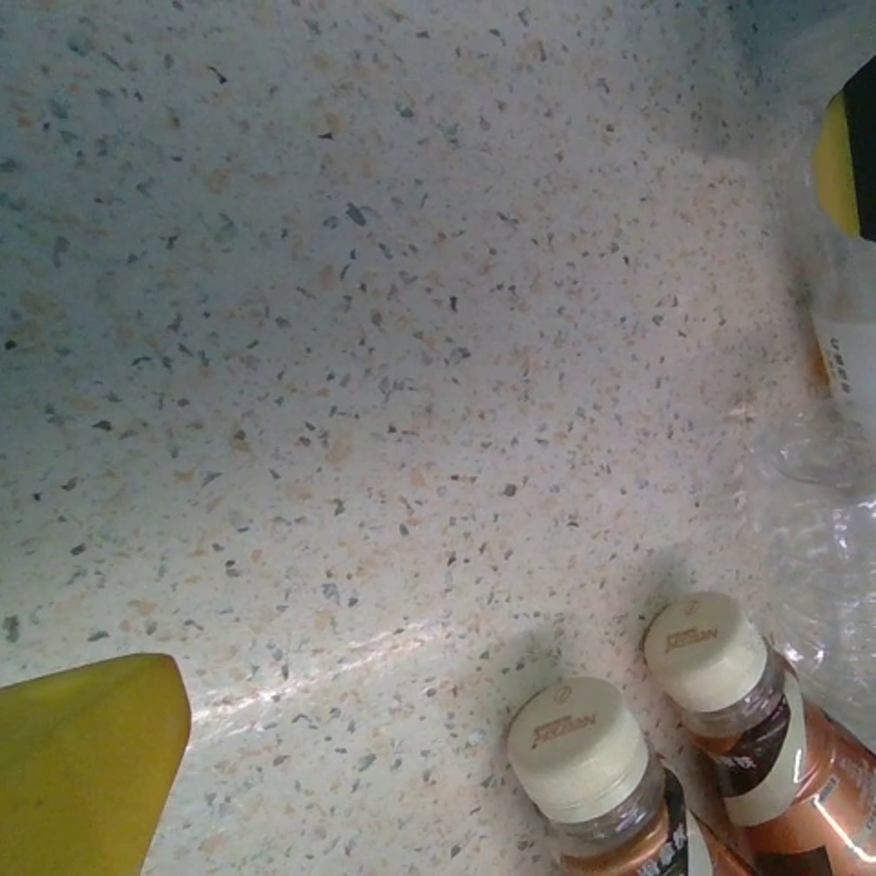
[INFO] fingertip aim correction toward the bottle at pixel [820, 807] (inches; count left and down as positive): -3, 5
[INFO] the bottle at pixel [820, 807] depth from viewpoint (inches): 8
